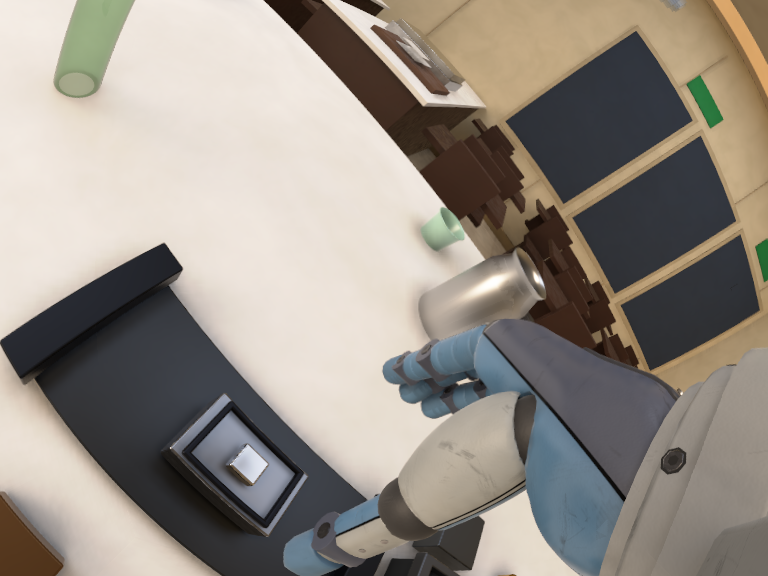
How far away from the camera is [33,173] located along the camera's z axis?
0.21 m

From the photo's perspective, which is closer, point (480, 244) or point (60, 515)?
point (60, 515)

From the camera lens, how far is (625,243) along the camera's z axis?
3833mm

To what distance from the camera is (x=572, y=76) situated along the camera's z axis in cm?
324.0

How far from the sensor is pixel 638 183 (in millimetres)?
3463

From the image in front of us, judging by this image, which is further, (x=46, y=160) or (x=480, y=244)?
(x=480, y=244)

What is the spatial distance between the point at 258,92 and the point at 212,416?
1.714 feet

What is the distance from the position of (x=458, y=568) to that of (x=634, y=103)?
14.891ft

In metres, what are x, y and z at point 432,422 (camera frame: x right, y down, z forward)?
(0.063, 0.176, 0.456)

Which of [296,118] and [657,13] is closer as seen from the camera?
[296,118]

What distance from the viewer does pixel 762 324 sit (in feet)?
10.49

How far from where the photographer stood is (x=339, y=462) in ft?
1.08

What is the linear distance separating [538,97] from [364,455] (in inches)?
168.94

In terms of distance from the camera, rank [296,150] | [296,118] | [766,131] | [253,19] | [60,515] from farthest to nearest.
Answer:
1. [766,131]
2. [253,19]
3. [296,118]
4. [296,150]
5. [60,515]

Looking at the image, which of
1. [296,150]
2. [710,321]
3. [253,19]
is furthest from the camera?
[710,321]

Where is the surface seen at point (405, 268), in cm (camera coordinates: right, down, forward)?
(3.4, -3.1, 58.8)

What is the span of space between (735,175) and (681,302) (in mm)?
1840

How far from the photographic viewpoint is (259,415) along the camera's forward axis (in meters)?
0.28

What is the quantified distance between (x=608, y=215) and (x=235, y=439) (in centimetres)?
462.7

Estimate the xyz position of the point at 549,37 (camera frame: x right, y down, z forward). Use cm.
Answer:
(184.3, -278.9, 314.4)

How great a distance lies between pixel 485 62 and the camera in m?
3.56

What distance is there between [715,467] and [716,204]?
514.9 centimetres

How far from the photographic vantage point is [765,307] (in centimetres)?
321.4
